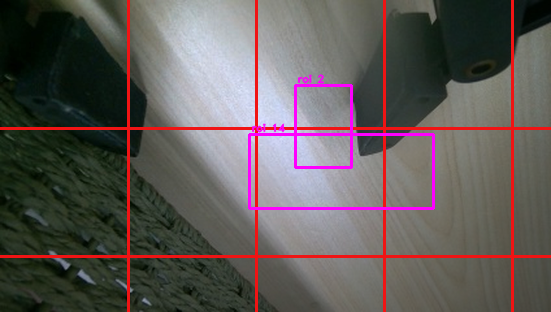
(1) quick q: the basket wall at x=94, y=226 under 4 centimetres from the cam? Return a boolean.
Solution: false
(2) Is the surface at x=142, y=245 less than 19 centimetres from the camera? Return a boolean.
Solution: true
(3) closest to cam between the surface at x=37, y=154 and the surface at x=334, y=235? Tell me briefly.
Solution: I'd say the surface at x=37, y=154.
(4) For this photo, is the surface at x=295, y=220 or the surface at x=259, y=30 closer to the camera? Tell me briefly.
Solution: The surface at x=259, y=30, by the look of it.
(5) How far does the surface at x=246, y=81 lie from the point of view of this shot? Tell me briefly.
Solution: Looks like 9.9 centimetres.
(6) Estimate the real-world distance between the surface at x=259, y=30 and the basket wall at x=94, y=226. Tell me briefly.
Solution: Roughly 8.1 centimetres in a straight line.
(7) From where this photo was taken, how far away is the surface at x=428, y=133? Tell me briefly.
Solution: Roughly 11.0 centimetres from the viewpoint.
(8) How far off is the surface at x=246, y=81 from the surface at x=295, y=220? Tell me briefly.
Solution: I'd say 6.7 centimetres.
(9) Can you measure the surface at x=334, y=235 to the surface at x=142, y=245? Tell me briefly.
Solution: Close to 8.4 centimetres.
